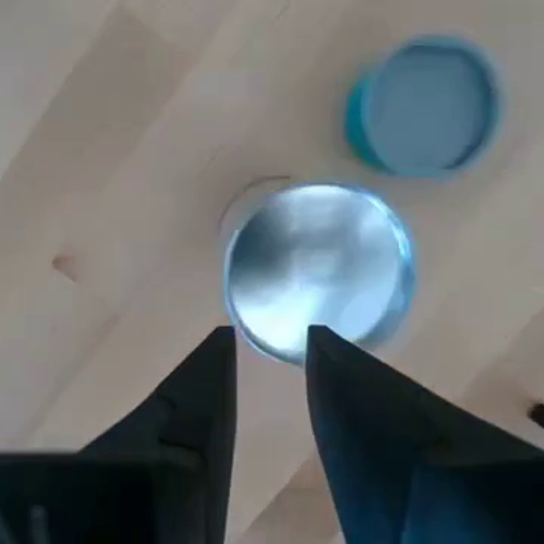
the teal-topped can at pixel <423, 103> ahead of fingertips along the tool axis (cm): 14.8
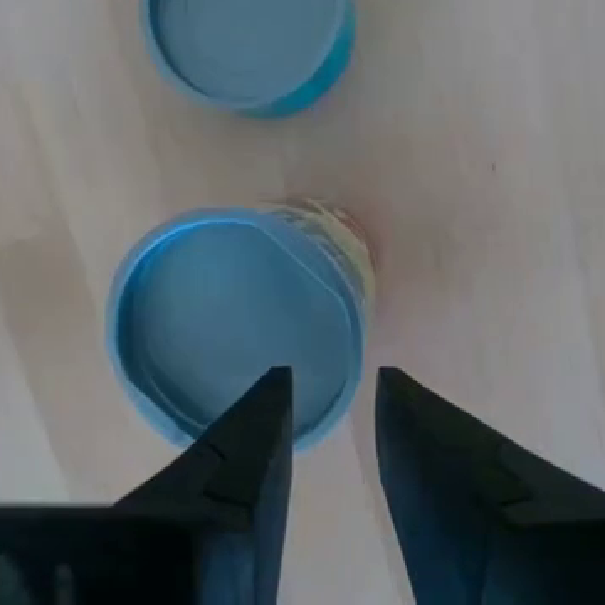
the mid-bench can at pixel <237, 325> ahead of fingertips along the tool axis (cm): 2.9
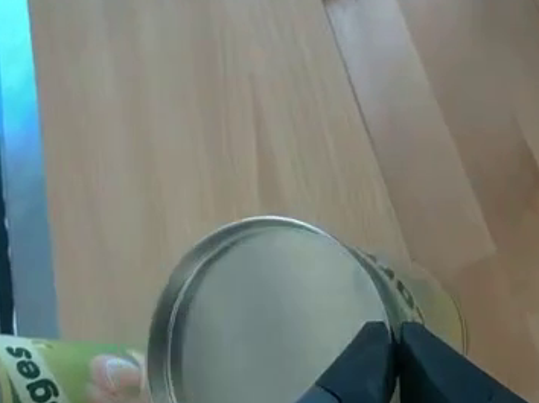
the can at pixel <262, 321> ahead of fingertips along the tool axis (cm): 1.6
